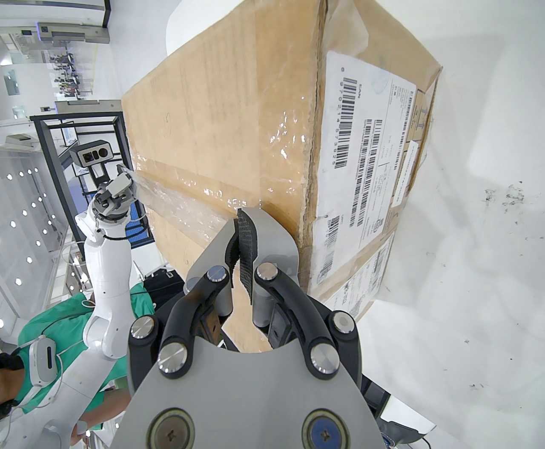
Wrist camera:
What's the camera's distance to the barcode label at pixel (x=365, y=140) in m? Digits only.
0.093
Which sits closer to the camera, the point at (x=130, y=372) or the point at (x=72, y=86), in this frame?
point at (x=130, y=372)
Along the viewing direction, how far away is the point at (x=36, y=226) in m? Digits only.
4.214
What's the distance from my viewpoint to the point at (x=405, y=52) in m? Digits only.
0.091
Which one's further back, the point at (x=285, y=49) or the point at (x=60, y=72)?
point at (x=60, y=72)
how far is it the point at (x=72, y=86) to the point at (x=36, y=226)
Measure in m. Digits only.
2.998
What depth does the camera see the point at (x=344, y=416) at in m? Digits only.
0.044
